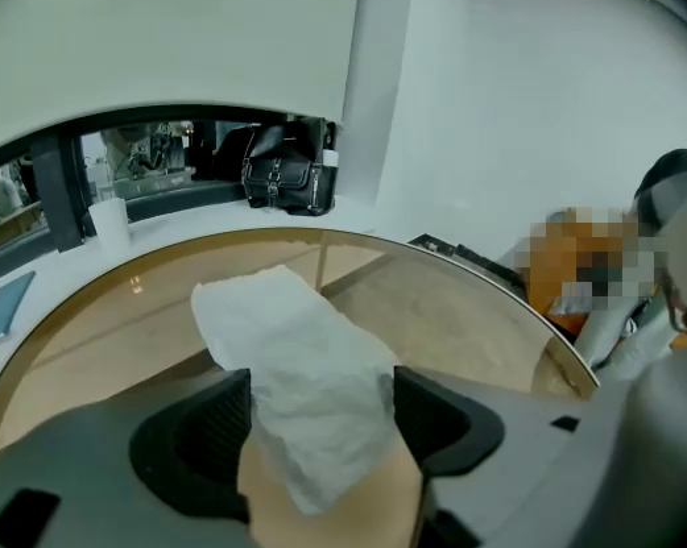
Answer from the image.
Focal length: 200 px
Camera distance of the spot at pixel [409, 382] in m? 0.077 meters.
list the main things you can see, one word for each gripper, tissue, table, bag, window, wall
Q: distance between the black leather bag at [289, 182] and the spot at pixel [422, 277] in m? 0.413 meters.
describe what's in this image A gripper with two jaws is holding a crumpled sheet of thin material over a round glass-like tabletop, with a bag on a ledge by a window and a pale wall behind.
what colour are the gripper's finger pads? The gripper's finger pads are black.
